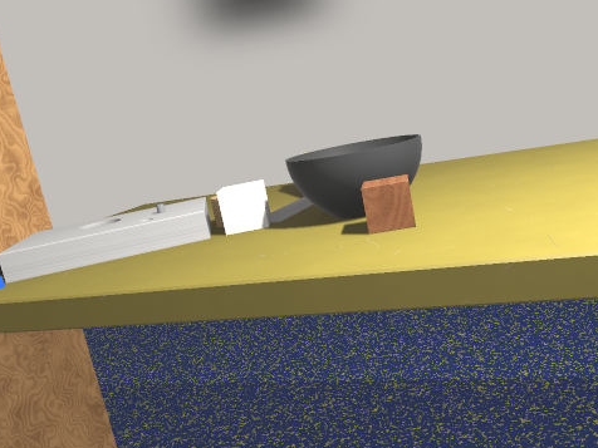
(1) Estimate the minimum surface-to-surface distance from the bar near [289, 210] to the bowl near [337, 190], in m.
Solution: 0.042 meters.
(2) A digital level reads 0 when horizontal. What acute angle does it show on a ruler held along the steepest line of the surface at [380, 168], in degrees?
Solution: 74°.
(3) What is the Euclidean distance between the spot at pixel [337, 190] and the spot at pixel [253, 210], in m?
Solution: 0.116 meters.
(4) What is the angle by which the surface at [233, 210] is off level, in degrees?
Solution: 90°.
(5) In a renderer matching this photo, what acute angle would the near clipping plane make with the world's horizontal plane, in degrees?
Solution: 80°.
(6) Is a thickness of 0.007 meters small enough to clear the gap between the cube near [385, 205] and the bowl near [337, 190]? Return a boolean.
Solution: True
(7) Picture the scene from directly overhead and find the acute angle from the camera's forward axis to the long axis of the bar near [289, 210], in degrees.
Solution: 28°.
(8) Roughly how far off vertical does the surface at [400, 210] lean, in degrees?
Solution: 0°.
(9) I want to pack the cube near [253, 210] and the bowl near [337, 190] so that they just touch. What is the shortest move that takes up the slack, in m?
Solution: 0.035 meters.
